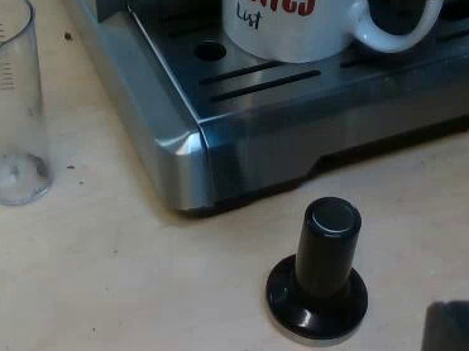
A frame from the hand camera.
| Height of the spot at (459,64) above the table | 5.3 centimetres. |
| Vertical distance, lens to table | 32.2 centimetres. |
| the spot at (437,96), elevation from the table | 4.3 centimetres. |
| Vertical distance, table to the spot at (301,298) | 1.5 centimetres. |
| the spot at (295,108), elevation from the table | 5.4 centimetres. |
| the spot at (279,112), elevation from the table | 5.4 centimetres. |
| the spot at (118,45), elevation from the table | 5.1 centimetres. |
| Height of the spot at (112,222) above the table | 0.0 centimetres. |
